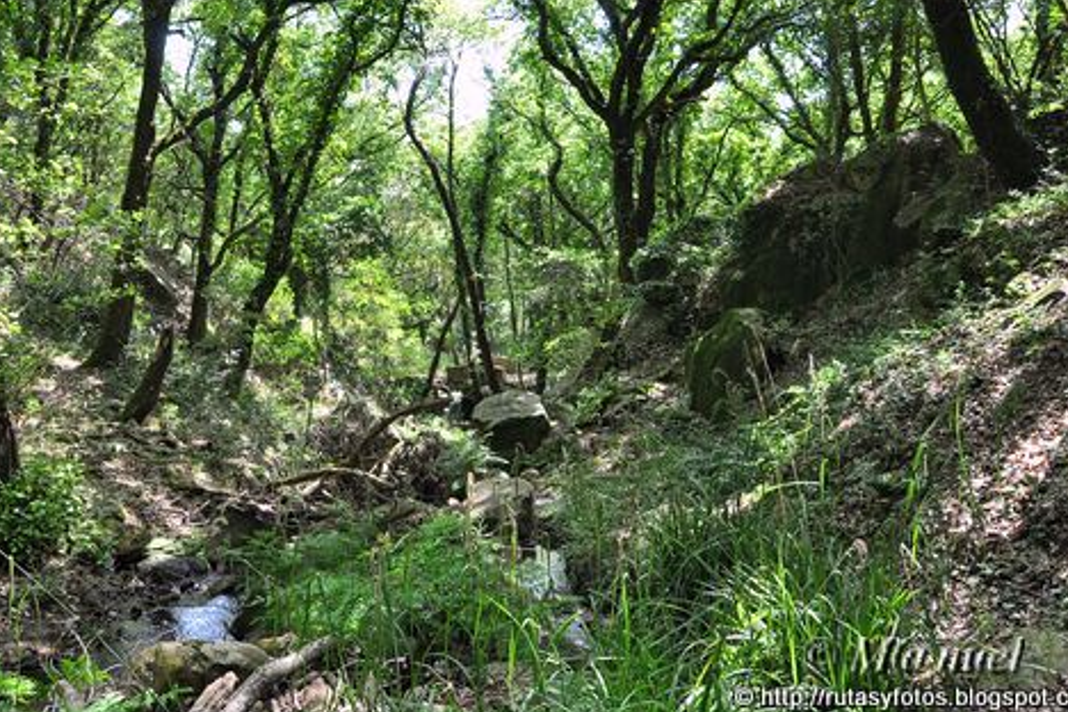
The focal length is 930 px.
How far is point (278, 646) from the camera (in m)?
5.426
